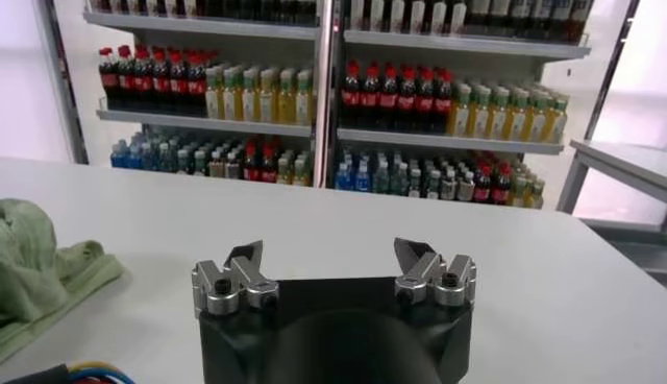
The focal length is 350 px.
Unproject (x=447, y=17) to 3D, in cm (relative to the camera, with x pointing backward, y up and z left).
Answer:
(-123.8, 64.4, -39.8)

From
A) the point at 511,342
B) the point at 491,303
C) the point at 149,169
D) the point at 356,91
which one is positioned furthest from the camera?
the point at 149,169

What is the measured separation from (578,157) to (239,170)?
49.45 inches

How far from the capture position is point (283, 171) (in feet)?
4.707

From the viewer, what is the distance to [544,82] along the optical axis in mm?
1512

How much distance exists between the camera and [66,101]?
2.077 m

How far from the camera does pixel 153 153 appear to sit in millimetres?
1447

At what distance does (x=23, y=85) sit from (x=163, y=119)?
1408mm

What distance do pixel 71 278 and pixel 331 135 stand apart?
1.062m

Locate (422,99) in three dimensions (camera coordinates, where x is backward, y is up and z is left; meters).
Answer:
(-1.310, 0.365, -0.324)

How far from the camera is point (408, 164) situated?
1525 millimetres

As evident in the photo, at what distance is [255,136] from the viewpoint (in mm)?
1605

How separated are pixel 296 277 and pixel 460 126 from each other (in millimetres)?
1148

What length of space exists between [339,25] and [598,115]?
946 millimetres

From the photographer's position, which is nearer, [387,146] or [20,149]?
[387,146]

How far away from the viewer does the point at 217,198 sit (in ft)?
1.743

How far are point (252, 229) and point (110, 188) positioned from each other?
0.266 meters

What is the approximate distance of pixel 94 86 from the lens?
2.065 m

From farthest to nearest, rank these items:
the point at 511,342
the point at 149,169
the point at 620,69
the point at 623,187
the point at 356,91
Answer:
the point at 623,187
the point at 620,69
the point at 149,169
the point at 356,91
the point at 511,342

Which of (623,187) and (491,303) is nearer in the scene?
(491,303)

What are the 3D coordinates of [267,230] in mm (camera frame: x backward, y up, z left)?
(-458, -45, 93)

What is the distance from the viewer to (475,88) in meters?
1.326

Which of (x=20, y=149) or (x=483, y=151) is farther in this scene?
(x=20, y=149)
